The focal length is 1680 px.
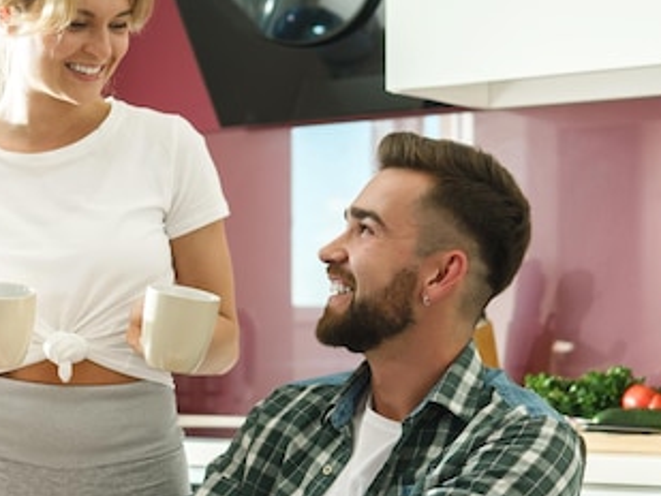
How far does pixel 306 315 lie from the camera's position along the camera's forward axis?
4.00m

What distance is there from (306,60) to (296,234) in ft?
1.56

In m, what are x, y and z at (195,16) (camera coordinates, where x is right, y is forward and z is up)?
(-0.30, 3.82, 0.52)

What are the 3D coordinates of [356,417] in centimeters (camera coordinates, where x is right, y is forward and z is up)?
(3, 187, -19)

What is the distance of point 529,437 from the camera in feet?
5.36

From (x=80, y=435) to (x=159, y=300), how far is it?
277 millimetres

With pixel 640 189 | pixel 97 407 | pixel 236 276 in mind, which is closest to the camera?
pixel 97 407

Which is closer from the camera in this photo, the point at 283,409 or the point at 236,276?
the point at 283,409

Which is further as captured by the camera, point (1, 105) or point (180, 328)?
point (1, 105)

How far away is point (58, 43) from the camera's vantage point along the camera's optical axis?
6.81ft

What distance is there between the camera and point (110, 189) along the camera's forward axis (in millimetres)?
2149

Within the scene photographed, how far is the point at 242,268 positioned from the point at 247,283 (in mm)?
42

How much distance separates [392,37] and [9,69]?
4.36 ft

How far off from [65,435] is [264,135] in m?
2.11

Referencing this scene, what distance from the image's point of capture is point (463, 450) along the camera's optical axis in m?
1.66

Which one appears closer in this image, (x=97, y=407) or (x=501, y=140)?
(x=97, y=407)

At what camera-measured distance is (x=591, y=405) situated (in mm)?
3205

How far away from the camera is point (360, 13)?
3583 mm

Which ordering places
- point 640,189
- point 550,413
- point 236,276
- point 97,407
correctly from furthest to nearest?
point 236,276 → point 640,189 → point 97,407 → point 550,413

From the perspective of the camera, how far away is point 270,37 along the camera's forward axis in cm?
370

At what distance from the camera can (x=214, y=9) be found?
12.3ft

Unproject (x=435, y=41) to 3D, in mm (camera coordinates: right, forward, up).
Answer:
(209, 3368, 412)
